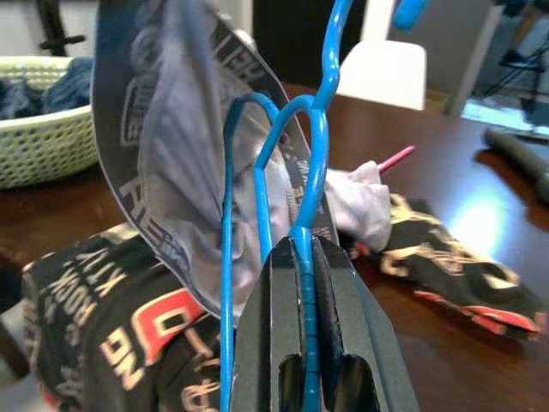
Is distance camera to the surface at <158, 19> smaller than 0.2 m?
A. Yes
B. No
A

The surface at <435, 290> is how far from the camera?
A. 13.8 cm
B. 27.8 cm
B

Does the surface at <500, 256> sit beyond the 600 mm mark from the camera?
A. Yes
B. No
B

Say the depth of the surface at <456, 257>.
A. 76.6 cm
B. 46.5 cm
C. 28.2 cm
C

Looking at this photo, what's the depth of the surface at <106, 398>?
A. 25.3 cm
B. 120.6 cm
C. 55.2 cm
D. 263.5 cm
A

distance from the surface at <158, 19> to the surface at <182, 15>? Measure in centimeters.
1.0 cm

